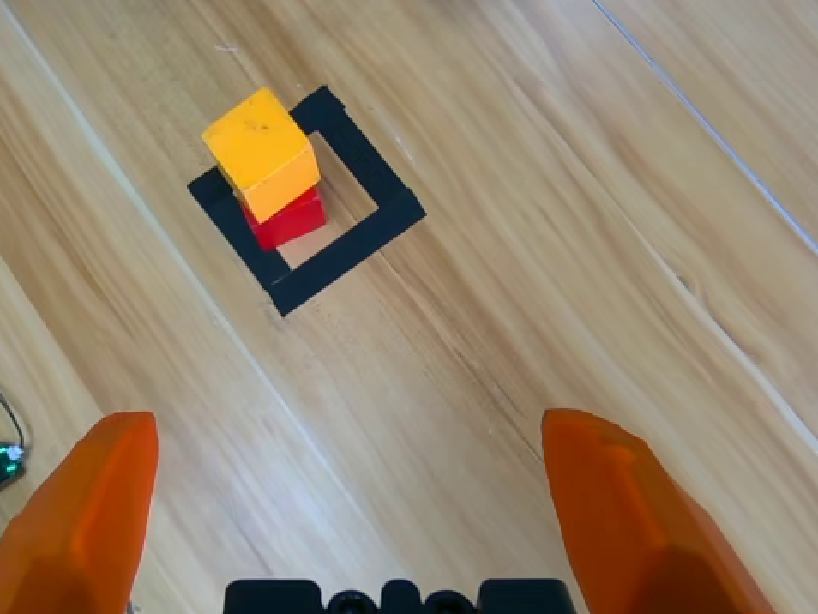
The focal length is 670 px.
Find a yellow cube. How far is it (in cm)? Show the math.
Pixel: (258, 143)
Edge pixels: (231, 109), (295, 197)
Apparent span = √((295 - 231)² + (197 - 109)²) = 109 px
Real span ≈ 5.1 cm
Depth = focal length · real span / apparent span = 670 · 5.1 / 109 = 31.3 cm
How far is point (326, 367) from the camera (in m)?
0.39
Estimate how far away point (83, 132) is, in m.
0.42
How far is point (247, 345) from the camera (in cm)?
39.1
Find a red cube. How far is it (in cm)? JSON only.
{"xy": [302, 215], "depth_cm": 36.8}
